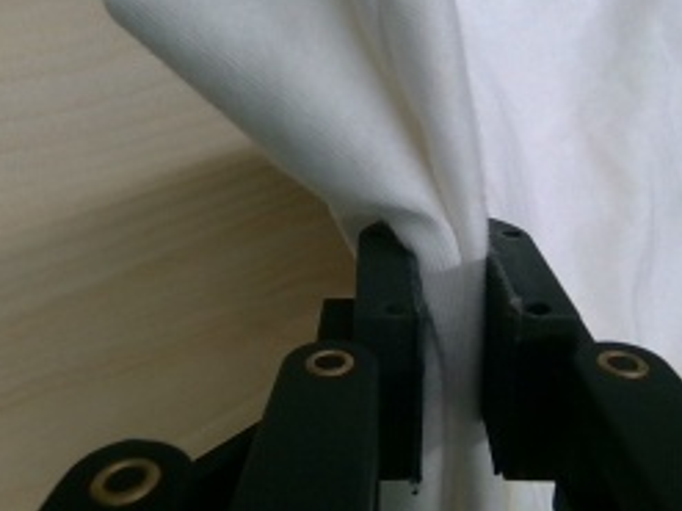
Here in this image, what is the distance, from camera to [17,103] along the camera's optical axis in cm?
21.2

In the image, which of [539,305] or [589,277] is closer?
[539,305]

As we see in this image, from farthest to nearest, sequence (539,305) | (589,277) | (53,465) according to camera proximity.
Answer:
(53,465), (589,277), (539,305)

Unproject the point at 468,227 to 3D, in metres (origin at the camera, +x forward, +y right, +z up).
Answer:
(0.093, 0.020, 0.004)

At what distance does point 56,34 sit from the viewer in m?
0.22

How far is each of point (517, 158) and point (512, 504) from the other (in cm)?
7.8

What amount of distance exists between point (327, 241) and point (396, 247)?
0.16 metres

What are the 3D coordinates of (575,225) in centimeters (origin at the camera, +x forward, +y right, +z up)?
(14.9, 6.0, 0.8)

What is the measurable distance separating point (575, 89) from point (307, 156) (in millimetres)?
103

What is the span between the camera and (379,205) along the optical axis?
0.09 m

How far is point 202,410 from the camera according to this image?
0.709 feet

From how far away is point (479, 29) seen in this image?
0.458 ft

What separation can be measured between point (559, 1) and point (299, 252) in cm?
13.5

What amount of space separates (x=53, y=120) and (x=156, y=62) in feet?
0.15

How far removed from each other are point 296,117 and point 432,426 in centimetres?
5.0

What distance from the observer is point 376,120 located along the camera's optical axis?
9.0 cm

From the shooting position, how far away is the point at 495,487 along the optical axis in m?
0.09

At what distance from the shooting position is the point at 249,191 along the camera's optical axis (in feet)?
0.79

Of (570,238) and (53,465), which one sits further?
(53,465)

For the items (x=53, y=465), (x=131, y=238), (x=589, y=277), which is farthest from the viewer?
(x=131, y=238)

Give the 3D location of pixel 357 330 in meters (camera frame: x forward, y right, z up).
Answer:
(0.077, 0.002, -0.009)

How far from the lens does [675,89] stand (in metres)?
0.17

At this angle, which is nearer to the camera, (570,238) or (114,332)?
(570,238)
